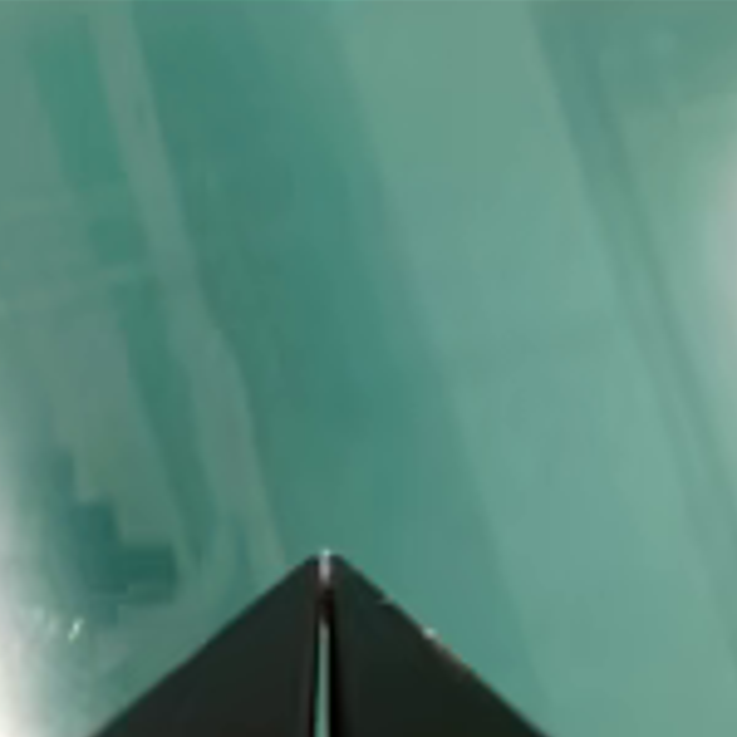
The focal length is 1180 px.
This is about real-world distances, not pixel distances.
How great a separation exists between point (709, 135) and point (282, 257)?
7.63 inches

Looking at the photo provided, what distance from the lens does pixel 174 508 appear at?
444 millimetres

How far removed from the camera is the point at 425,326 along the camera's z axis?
1.547ft

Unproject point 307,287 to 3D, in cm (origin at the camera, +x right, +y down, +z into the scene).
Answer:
(-2.4, -3.2, 46.2)

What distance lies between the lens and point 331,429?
46.1cm

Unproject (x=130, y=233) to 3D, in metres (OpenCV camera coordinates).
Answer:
(-0.090, -0.051, 0.448)

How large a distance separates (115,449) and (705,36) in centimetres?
30.6

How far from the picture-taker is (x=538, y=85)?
1.592 feet

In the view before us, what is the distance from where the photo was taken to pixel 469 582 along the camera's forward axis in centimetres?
46.8

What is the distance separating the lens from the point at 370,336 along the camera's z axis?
466mm

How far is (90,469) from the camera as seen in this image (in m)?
0.44

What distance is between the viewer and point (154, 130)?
453 mm

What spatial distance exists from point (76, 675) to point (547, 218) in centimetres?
25.7

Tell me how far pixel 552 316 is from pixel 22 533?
225 millimetres

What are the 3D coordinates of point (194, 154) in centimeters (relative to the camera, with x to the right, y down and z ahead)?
(-6.7, -8.2, 45.5)

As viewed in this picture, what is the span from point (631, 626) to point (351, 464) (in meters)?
0.13

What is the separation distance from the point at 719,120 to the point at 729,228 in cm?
4.9

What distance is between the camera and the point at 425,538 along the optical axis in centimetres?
46.5
